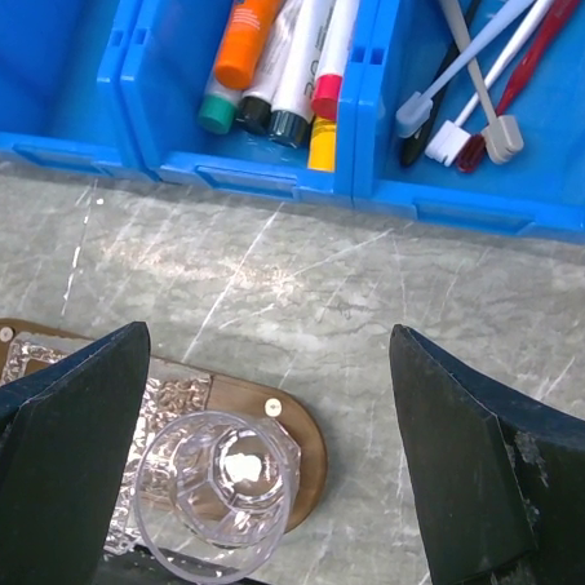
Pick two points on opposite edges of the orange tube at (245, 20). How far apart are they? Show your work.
True size ≈ 3.1 cm
Endpoints: (230, 15), (268, 30)
Apparent size = √((268 - 230)² + (30 - 15)²) = 41 px
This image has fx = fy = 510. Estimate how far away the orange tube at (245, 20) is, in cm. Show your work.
Depth = focal length × true size / apparent size = 510 × 3.1 / 41 = 38.6 cm
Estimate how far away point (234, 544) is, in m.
0.289
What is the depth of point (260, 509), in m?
0.329
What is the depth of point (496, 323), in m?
0.353
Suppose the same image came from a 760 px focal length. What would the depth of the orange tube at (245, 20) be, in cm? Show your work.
Depth = focal length × true size / apparent size = 760 × 3.1 / 41 = 57.5 cm
